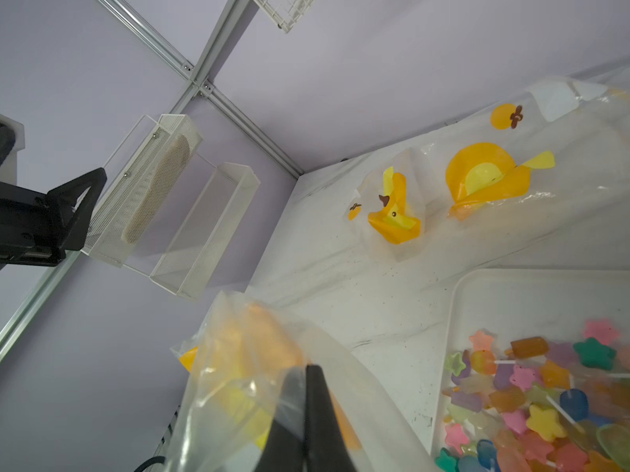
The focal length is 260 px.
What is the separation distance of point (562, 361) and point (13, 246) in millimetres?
481

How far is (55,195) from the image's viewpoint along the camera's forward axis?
24.7 cm

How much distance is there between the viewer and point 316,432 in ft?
0.218

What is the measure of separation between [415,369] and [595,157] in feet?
0.977

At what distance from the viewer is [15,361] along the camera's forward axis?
0.491 m

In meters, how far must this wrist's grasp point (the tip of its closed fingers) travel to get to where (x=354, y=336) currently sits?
0.337

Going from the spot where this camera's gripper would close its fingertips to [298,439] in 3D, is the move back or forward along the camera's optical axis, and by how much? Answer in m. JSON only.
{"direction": "back", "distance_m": 0.031}

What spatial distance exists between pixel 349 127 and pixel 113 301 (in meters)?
0.669

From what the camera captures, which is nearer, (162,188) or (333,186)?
(162,188)

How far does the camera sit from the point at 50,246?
24.1 cm

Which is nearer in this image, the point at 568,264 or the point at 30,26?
the point at 568,264

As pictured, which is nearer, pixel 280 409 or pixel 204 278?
pixel 280 409

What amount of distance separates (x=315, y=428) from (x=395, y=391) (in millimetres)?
312

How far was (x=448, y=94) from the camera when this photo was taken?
48.1 cm

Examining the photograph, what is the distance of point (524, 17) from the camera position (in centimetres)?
35.6

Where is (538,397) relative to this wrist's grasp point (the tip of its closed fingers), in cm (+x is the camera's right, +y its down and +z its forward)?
(19.5, 8.0, 14.4)

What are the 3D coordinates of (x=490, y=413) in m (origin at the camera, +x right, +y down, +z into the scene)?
(0.163, 0.156, 0.261)

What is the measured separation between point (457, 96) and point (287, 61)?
13.37 inches

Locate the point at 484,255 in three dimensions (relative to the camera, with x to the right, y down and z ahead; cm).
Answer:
(20.8, 2.2, 34.1)

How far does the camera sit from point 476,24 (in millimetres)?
381

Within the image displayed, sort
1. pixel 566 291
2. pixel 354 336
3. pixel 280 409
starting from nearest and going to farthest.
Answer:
1. pixel 280 409
2. pixel 566 291
3. pixel 354 336

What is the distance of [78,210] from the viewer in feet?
0.802

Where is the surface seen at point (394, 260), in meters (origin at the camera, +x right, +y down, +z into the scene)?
(0.126, 0.035, 0.432)

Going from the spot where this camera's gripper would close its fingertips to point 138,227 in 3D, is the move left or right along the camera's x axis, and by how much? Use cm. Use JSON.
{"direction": "left", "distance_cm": 35.0}

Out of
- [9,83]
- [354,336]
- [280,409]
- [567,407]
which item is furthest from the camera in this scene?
[9,83]

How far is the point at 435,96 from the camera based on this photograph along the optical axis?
0.494 metres

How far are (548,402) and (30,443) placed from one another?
849mm
